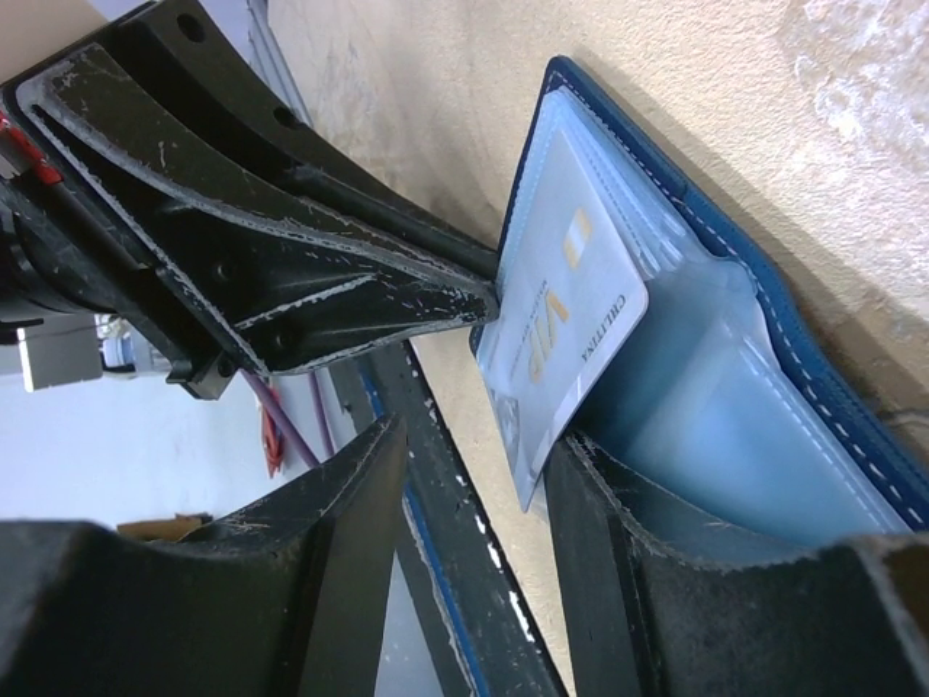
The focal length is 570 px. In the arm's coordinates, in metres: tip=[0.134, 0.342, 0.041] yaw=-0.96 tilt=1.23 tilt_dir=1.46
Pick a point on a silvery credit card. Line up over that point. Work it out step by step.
Silvery credit card: at (572, 291)
Where the gripper would land: (519, 418)
Error right in the image ~ 0.028 m
Error up in the image ~ 0.037 m
Image right, in the arm's axes = (cos(yaw), sin(yaw)) = (cos(-0.96), sin(-0.96)) = (0.574, -0.819)
Image up, in the arm's axes = (-sin(yaw), cos(yaw)) = (0.819, 0.574)
Move = error right * image right + error up * image up = 0.028 * (0.574, -0.819) + 0.037 * (0.819, 0.574) = (0.046, -0.002) m
Target = tip + move = (0.134, 0.342) + (0.046, -0.002) = (0.180, 0.340) m
Distance to move = sqrt(0.046**2 + (-0.002)**2) = 0.046 m
Already lined up (within 0.02 m)? 0.046 >= 0.02, so no
